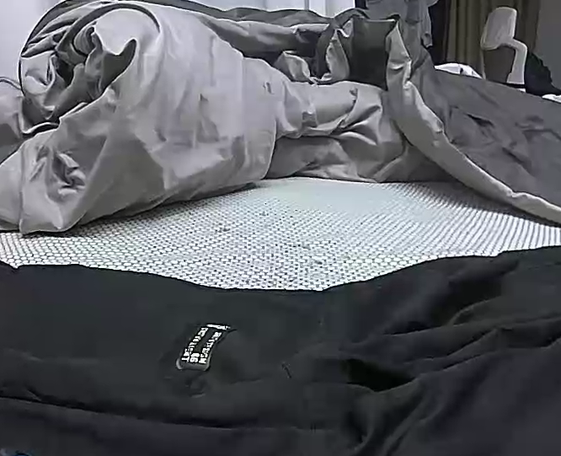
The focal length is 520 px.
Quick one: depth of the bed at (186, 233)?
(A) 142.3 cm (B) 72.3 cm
B
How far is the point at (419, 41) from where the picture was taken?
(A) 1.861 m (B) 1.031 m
B
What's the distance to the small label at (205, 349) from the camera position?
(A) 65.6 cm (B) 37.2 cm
B
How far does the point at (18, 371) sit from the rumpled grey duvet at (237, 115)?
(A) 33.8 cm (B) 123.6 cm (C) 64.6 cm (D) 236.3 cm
C
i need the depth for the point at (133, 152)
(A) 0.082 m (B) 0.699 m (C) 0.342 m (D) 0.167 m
B
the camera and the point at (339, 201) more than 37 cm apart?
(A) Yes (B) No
A
